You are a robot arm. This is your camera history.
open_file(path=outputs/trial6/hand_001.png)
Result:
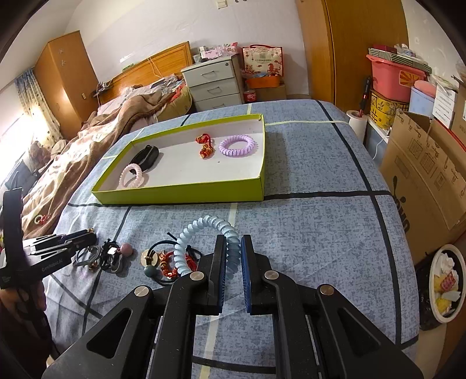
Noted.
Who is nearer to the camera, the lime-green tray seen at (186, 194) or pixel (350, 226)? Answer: Closer: pixel (350, 226)
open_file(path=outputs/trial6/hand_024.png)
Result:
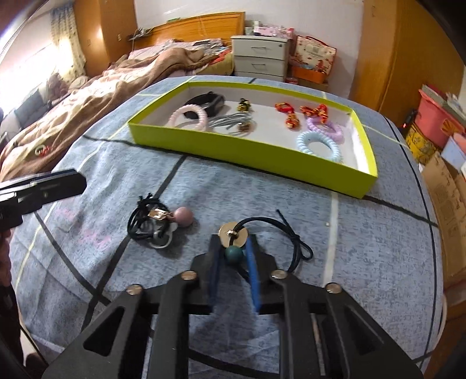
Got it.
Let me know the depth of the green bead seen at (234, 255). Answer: Roughly 11.1 cm from the viewpoint.
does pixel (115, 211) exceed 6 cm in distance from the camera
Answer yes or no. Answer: Yes.
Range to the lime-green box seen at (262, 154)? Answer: The depth is 14.9 cm.
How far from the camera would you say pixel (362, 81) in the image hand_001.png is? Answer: The camera is 62.3 cm from pixel (362, 81) in the image hand_001.png.
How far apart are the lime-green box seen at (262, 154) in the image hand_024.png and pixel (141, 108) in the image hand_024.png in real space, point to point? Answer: Best guess: 26.2 cm.
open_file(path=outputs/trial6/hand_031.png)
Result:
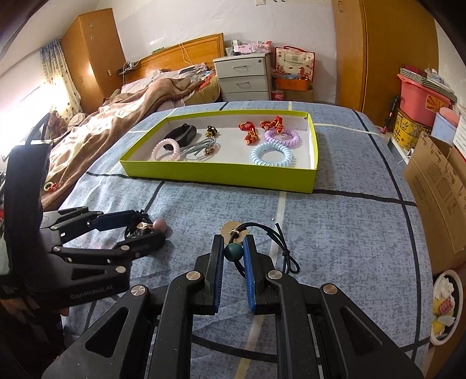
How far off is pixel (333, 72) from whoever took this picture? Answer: It's 116.9 cm away.
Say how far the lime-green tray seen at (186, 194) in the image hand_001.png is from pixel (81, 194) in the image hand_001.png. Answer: About 32.1 cm.
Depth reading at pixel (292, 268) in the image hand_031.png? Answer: It's 13.1 cm away.
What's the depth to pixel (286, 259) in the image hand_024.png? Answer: 11.6 cm.
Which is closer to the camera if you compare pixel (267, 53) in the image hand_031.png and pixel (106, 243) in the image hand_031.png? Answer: Pixel (106, 243) in the image hand_031.png, by the look of it.
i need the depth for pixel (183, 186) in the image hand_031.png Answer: About 21.6 cm.
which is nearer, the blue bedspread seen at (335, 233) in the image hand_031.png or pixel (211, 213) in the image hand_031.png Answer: Should be the blue bedspread seen at (335, 233) in the image hand_031.png.
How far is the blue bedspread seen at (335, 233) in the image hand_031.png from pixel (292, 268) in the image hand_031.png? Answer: They're about 5.3 cm apart.
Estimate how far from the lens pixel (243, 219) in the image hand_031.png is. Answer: I'd say 17.2 cm.
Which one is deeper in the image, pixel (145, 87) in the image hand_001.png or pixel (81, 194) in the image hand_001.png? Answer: It's pixel (145, 87) in the image hand_001.png.
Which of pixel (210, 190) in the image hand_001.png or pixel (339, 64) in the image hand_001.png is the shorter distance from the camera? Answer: pixel (210, 190) in the image hand_001.png
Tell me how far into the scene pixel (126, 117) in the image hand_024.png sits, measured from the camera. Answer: Maybe 26.1 cm.
